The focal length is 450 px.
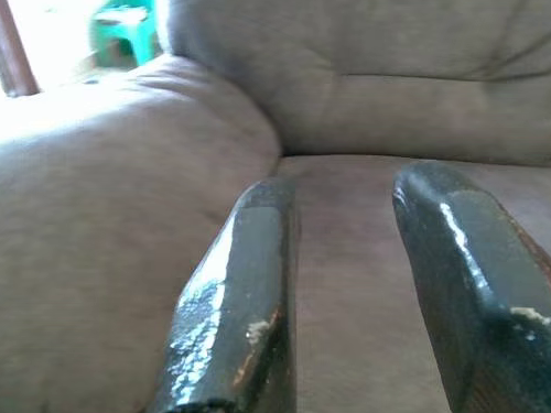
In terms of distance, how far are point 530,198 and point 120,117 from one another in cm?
50.6

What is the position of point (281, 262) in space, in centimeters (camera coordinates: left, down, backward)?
(-0.1, 0.8, -6.2)

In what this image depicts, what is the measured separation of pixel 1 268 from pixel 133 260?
90mm

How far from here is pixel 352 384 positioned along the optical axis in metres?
0.352

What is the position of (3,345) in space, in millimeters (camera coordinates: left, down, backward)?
(169, 87, -285)

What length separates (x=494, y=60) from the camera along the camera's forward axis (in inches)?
25.15

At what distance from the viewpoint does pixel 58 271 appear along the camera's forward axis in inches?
12.68

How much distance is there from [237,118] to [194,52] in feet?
0.531

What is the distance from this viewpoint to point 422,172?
8.5 cm

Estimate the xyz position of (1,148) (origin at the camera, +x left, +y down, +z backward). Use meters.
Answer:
(0.247, -0.053, -0.411)

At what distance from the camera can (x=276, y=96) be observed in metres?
0.688

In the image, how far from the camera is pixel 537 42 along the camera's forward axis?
629 mm

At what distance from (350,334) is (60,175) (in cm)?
28.4

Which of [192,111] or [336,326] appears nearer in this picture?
[336,326]

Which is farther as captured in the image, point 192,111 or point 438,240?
point 192,111

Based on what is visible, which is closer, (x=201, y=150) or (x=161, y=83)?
(x=201, y=150)

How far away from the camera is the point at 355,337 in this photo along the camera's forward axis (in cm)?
37.9

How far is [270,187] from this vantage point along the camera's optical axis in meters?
0.081

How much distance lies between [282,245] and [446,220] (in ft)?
0.085

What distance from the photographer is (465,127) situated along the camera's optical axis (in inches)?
25.85

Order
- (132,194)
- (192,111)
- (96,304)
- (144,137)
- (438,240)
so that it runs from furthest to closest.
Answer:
1. (192,111)
2. (144,137)
3. (132,194)
4. (96,304)
5. (438,240)

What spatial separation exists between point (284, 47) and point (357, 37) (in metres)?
0.109

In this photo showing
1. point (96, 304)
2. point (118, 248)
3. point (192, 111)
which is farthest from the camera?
point (192, 111)
